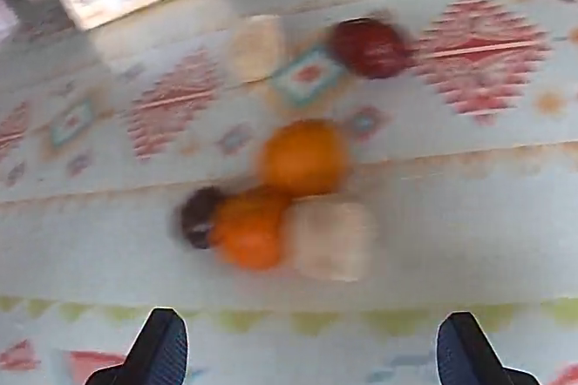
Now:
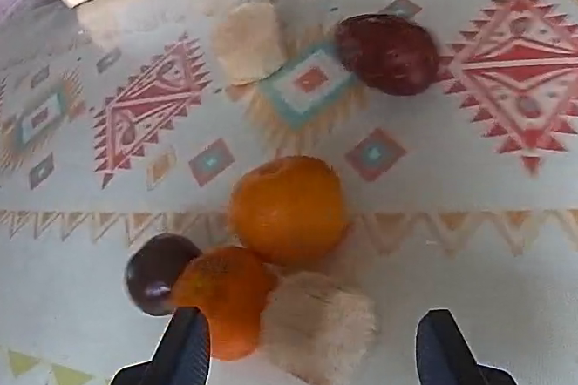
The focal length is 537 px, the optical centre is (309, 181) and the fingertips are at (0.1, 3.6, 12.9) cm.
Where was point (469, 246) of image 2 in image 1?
[440, 178]
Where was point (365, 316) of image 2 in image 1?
[365, 232]
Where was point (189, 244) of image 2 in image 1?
[225, 192]
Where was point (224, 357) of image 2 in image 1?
[256, 269]
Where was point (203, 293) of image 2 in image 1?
[239, 227]
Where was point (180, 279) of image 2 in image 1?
[221, 217]
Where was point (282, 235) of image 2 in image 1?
[299, 176]
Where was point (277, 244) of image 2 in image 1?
[296, 183]
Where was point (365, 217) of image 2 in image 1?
[360, 165]
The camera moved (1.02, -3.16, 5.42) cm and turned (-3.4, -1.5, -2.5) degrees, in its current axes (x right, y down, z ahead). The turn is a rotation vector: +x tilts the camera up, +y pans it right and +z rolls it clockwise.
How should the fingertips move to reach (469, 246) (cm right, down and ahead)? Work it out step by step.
Same point in image 1: (440, 178)
Lens distortion: small
Without the rotation = (440, 178) rotated by (3.4, 1.5, 2.5) degrees = (456, 152)
Shift in y = 152 - 246 = -94 px
Pixels from centre = 152 - 181 = -29 px
Depth = (focal length * move down - pixels from centre * move ahead) / shift = (537 * (-3.16) - (-29) * 5.42) / (-94) = (-1696.92 - (-157.18)) / (-94) = -1539.74 / (-94) = 16.4 cm
Right of the camera: about 5.1 cm
Down from the camera: about 2.1 cm
From the fingertips = (right, down, depth) - fingertips = (5.1, 2.1, 16.4) - (0.1, 3.6, 12.9) = (5.0, -1.5, 3.5) cm
If I closed now, would that point be between the fingertips? no
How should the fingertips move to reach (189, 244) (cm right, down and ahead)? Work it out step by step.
Same point in image 1: (225, 192)
Lens distortion: small
Without the rotation = (225, 192) rotated by (3.4, 1.5, 2.5) degrees = (240, 157)
Shift in y = 157 - 244 = -87 px
Pixels from centre = 157 - 181 = -24 px
Depth = (focal length * move down - pixels from centre * move ahead) / shift = (537 * (-3.16) - (-24) * 5.42) / (-87) = (-1696.92 - (-130.08)) / (-87) = -1566.84 / (-87) = 18.0 cm
Right of the camera = (x - centre x) * depth / focal length = (189 - 309) * 18.0 / 537 = -4.0 cm
Down from the camera = (y - centre y) * depth / focal length = (244 - 181) * 18.0 / 537 = 2.1 cm
From the fingertips = (right, down, depth) - fingertips = (-4.0, 2.1, 18.0) - (0.1, 3.6, 12.9) = (-4.1, -1.5, 5.1) cm
If I closed now, would that point be between the fingertips? no
